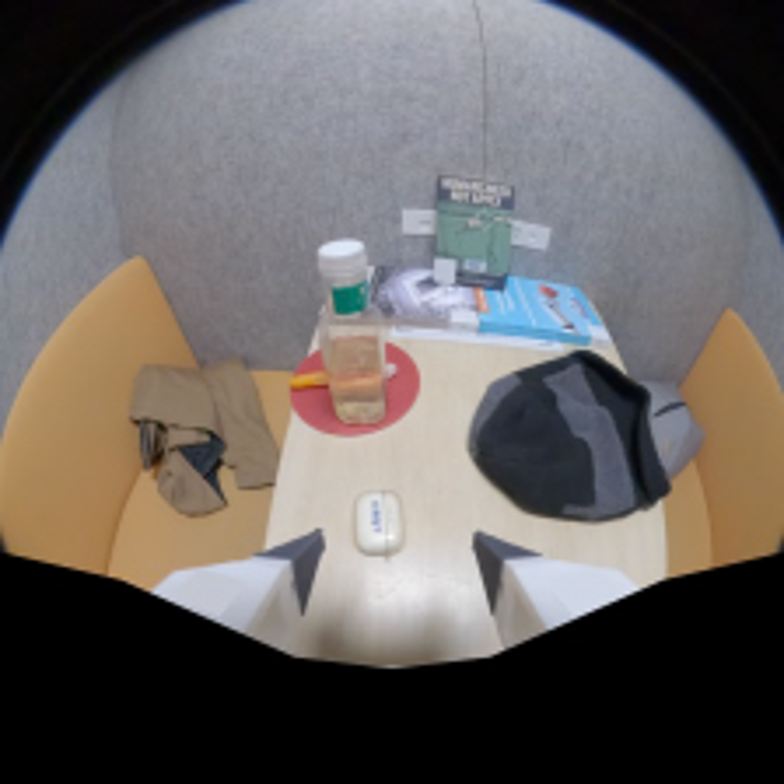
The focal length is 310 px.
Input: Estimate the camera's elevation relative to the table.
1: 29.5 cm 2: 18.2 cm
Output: 1: 29.5 cm
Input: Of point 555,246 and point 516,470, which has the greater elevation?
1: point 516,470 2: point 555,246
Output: 2: point 555,246
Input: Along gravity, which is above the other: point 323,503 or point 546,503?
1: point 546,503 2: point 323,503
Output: 1: point 546,503
